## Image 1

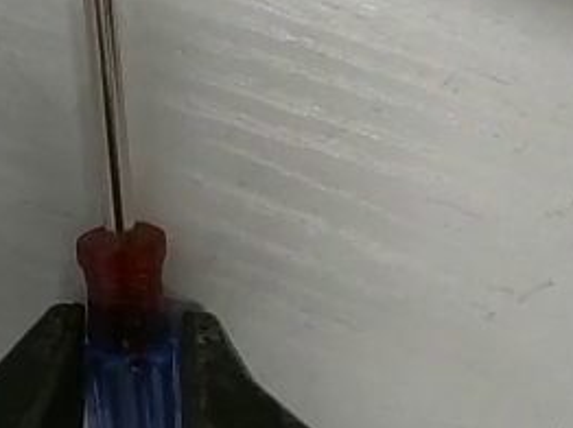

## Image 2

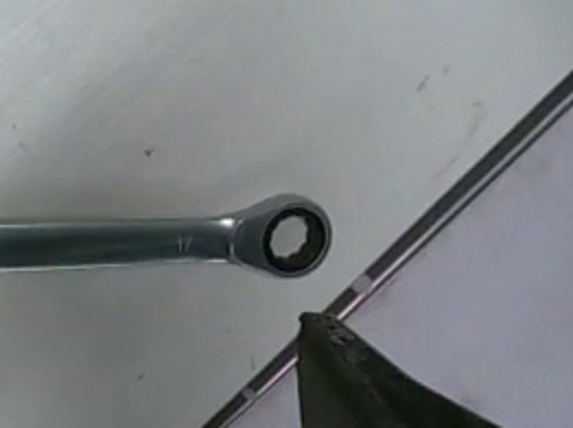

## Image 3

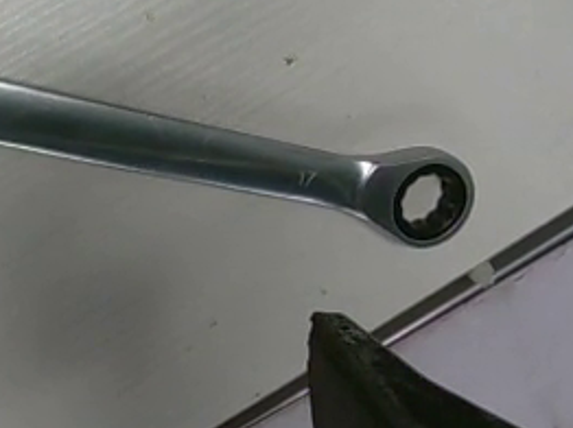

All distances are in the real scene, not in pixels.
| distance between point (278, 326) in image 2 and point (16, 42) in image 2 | 152 millimetres |
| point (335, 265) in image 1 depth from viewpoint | 150 millimetres |
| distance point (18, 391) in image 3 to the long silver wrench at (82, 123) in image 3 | 92 millimetres |
